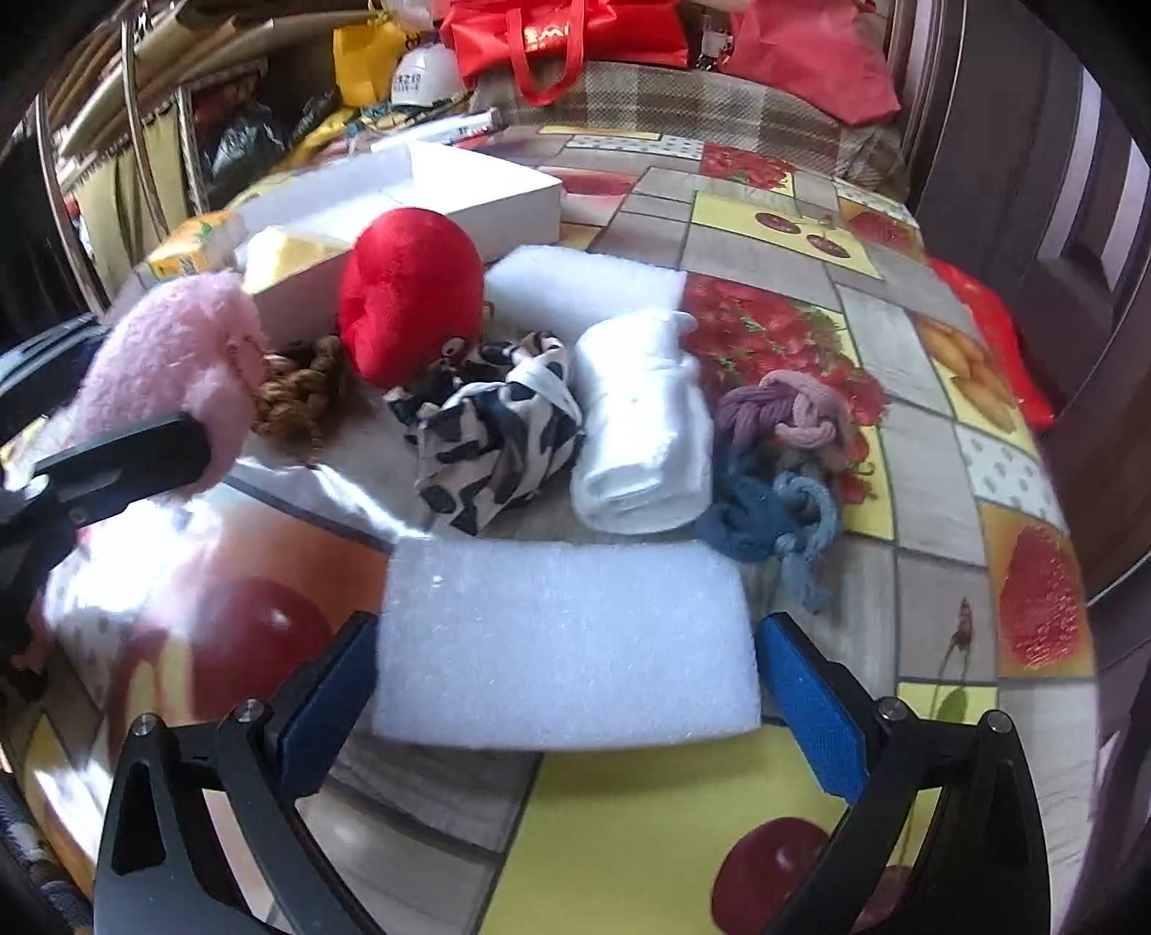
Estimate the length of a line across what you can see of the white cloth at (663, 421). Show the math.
Physical size ≈ 3.6 cm
Edge pixels: (585, 421), (711, 422)
Size in the image = sqrt((711 - 585)^2 + (422 - 421)^2) = 126 px
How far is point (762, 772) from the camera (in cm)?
9.1
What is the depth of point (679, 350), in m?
0.129
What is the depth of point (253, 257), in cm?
16.5
